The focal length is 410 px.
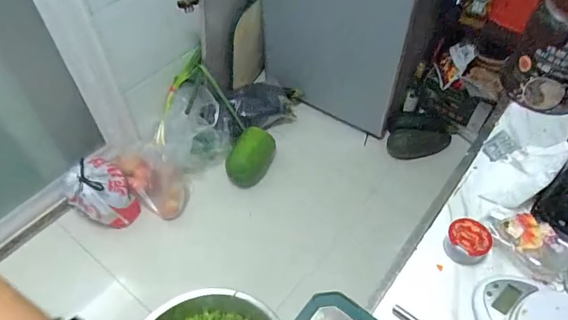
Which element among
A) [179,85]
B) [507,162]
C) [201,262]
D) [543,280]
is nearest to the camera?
[543,280]

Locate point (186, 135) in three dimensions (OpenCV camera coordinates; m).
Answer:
(-0.350, -0.087, 1.484)

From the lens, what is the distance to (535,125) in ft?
2.316

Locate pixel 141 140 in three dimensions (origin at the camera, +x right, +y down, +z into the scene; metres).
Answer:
(-0.536, -0.073, 1.543)

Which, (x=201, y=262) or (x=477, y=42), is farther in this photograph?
(x=477, y=42)

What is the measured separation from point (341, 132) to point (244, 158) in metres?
0.498

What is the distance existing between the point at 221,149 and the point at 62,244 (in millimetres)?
622

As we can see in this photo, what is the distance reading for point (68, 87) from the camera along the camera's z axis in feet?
4.131

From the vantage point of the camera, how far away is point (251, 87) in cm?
170.9

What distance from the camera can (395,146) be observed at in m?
1.742

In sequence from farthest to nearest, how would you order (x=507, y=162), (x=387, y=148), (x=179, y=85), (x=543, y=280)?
1. (x=387, y=148)
2. (x=179, y=85)
3. (x=507, y=162)
4. (x=543, y=280)

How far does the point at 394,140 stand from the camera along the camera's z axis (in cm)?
174.2

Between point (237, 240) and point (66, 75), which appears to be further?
point (237, 240)

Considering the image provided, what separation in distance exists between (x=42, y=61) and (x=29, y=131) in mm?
216

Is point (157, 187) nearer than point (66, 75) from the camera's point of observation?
No

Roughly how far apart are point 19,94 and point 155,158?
17.85 inches

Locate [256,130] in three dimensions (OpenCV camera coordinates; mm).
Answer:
(-102, -108, 1523)

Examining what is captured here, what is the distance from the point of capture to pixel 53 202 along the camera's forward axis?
137.9 centimetres

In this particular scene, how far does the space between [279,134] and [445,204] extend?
4.132 feet

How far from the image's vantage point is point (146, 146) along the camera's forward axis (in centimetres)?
147.2

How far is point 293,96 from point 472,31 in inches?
28.84

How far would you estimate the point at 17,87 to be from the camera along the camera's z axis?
114.2 centimetres

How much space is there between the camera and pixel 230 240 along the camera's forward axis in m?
1.463
